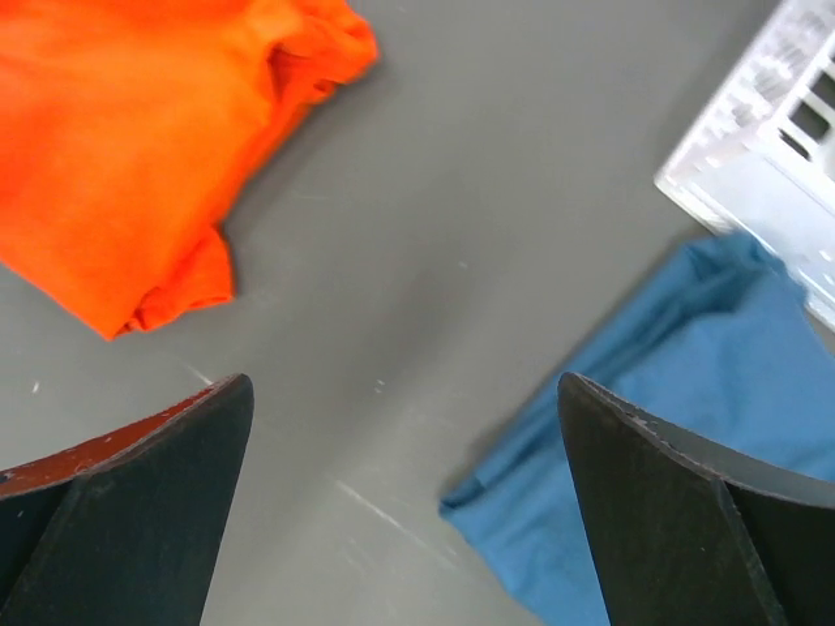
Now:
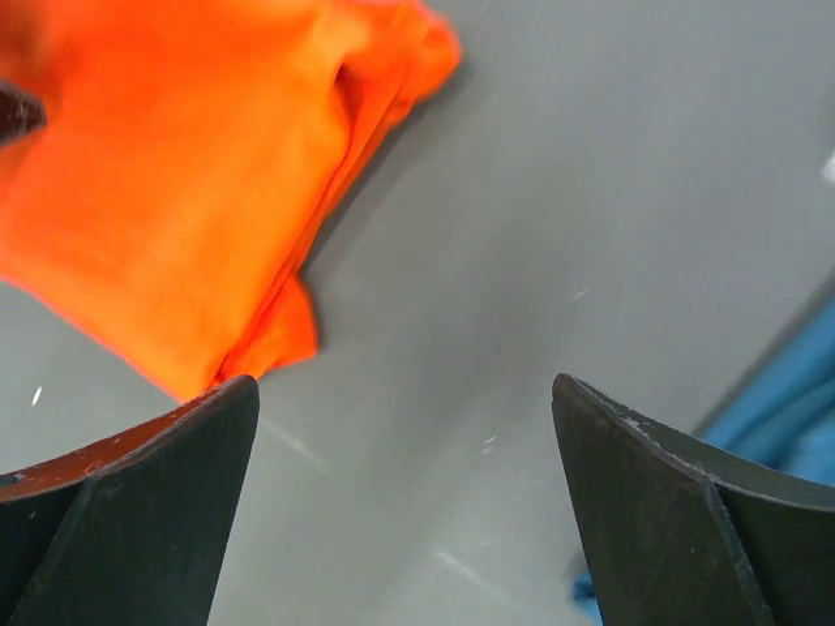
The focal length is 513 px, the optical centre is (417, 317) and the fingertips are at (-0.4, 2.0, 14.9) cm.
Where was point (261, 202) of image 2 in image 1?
[191, 156]
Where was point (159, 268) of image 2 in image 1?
[84, 204]
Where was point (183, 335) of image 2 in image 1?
[104, 272]
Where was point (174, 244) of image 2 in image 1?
[100, 184]
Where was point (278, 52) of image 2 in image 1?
[216, 23]
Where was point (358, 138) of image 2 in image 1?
[284, 110]
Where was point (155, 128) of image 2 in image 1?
[91, 73]
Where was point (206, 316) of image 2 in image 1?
[129, 255]
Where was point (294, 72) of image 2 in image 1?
[230, 43]
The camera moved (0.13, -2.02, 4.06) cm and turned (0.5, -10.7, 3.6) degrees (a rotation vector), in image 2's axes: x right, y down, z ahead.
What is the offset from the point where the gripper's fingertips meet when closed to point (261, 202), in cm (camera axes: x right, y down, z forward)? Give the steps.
Same point in image 1: (191, 156)
Lens distortion: small, but the parallax is too slight for a reliable depth
Depth ≈ 23.0 cm
Right of the camera = (x - centre x) * depth / focal length = (261 - 417) * 23.0 / 513 = -7.0 cm
Down from the camera = (y - centre y) * depth / focal length = (202 - 317) * 23.0 / 513 = -5.2 cm
Offset = (right, down, depth) - fingertips = (-7.0, -5.2, 23.0) - (-0.4, 2.0, 14.9) = (-6.6, -7.2, 8.1) cm
If I closed now, would that point be between the fingertips? no
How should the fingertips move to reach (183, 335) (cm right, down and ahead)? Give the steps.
Same point in image 1: (104, 272)
Lens distortion: small
With the camera's turn undone = (104, 272) rotated by (-0.5, 10.7, -3.6) degrees = (222, 295)
Disparity in y = 295 - 335 = -40 px
Pixels from centre = 295 - 317 = -22 px
Depth = (focal length * move down - pixels from centre * move ahead) / disparity = (513 * (-2.02) - (-22) * 4.06) / (-40) = (-1036.26 - (-89.32)) / (-40) = -946.94 / (-40) = 23.7 cm
Right of the camera = (x - centre x) * depth / focal length = (183 - 417) * 23.7 / 513 = -10.8 cm
Down from the camera = (y - centre y) * depth / focal length = (335 - 317) * 23.7 / 513 = 0.8 cm
Offset = (right, down, depth) - fingertips = (-10.8, 0.8, 23.7) - (-0.4, 2.0, 14.9) = (-10.4, -1.2, 8.8) cm
If I closed now, would that point be between the fingertips? no
